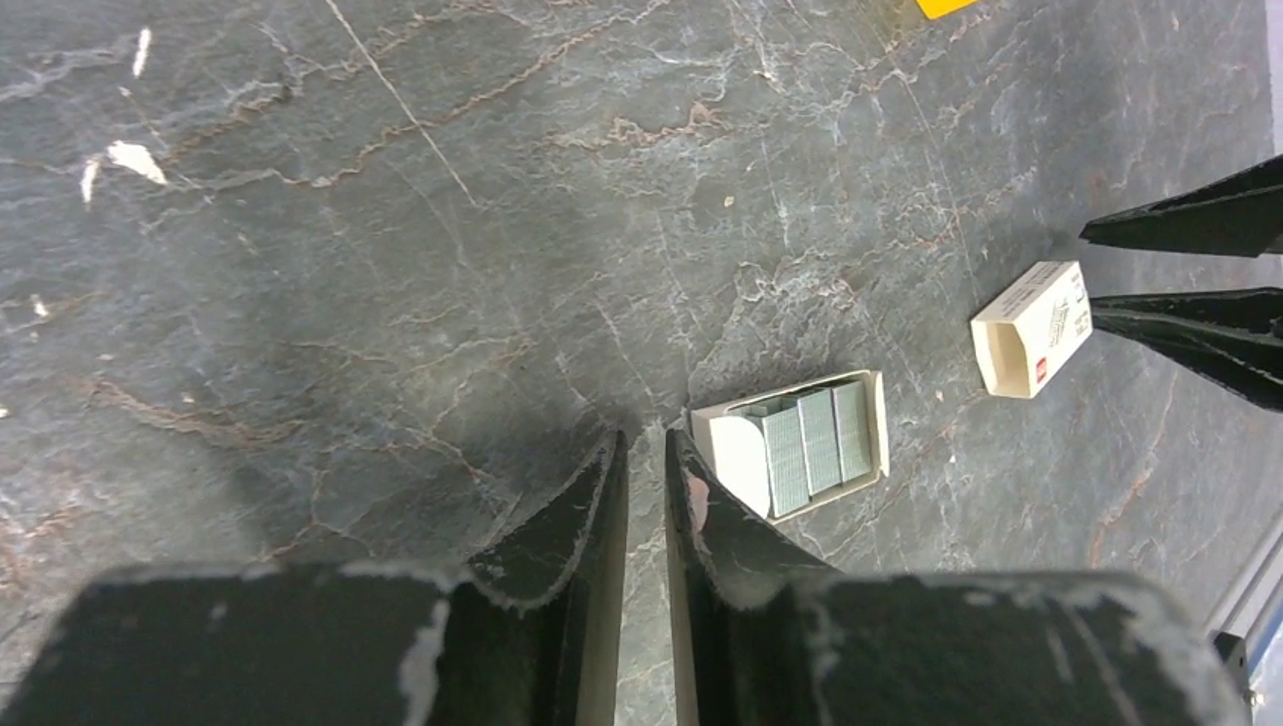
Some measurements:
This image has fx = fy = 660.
required jaw opening for the box located at <1031, 328> = 34 millimeters
